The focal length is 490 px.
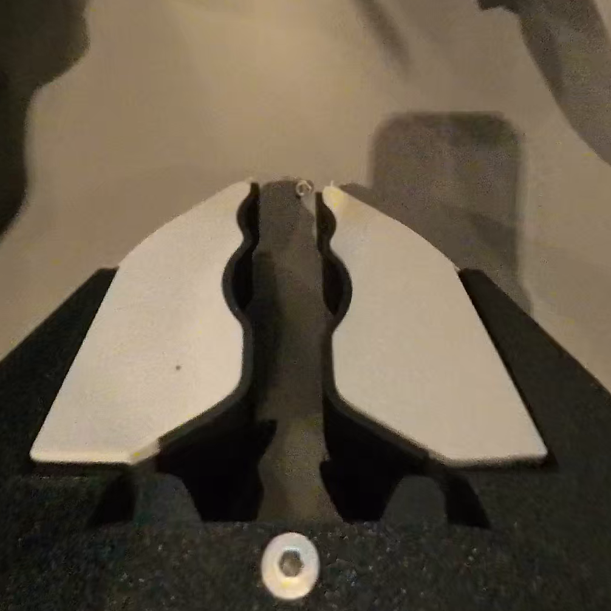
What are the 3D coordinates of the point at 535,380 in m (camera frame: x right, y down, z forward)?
(0.034, 0.010, 0.076)

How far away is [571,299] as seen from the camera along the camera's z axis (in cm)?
15.7

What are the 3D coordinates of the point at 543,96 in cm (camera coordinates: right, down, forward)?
(8.1, -7.2, 15.8)

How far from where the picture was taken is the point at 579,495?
2.51 inches

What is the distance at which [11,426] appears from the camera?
6.8 cm

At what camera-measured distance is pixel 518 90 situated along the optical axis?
0.158 meters

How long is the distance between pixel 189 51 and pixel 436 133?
0.297 ft

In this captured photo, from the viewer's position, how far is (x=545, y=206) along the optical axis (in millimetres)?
158

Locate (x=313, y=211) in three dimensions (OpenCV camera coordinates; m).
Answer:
(0.003, -0.033, 0.157)

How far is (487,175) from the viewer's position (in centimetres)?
15.8

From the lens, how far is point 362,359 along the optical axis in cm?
7.8

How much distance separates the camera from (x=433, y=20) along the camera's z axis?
159 mm

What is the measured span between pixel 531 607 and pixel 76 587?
1.69 inches

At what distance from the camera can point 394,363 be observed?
7.8 cm
